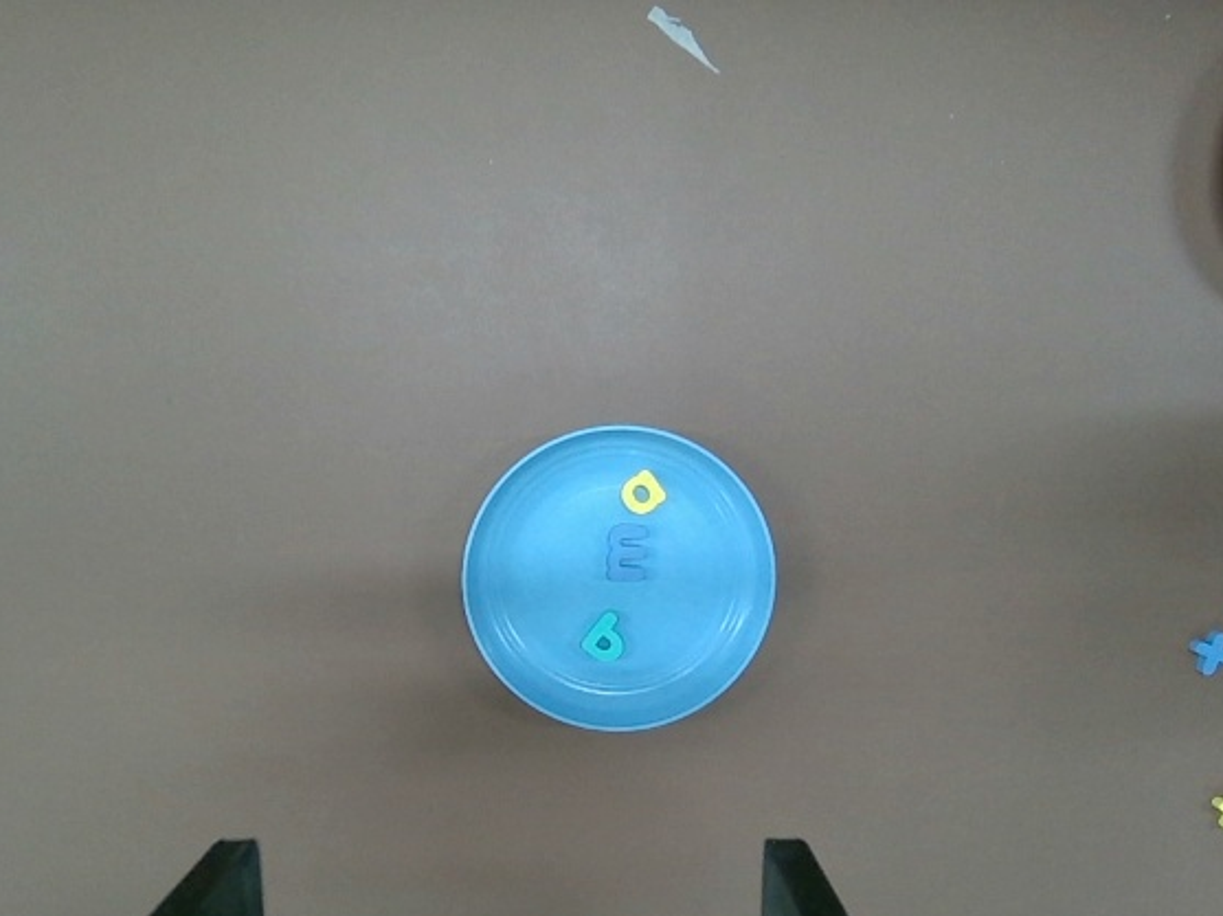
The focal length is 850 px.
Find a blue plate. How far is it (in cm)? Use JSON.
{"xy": [618, 550], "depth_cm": 55.0}
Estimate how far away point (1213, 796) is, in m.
0.592
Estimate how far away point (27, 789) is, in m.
0.576
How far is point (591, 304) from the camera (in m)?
0.533
